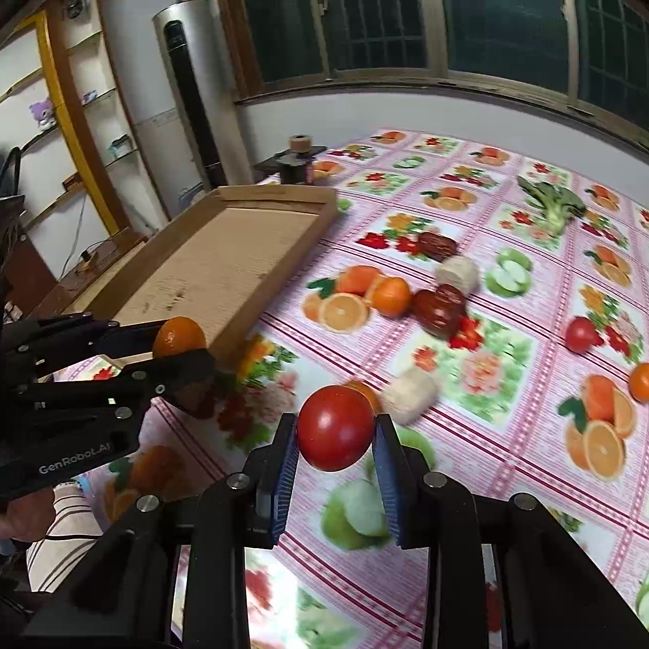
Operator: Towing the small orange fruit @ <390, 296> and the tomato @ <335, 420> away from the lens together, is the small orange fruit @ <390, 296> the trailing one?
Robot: no
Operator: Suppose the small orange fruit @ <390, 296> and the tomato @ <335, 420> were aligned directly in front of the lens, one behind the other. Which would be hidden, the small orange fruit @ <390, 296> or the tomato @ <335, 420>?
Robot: the small orange fruit
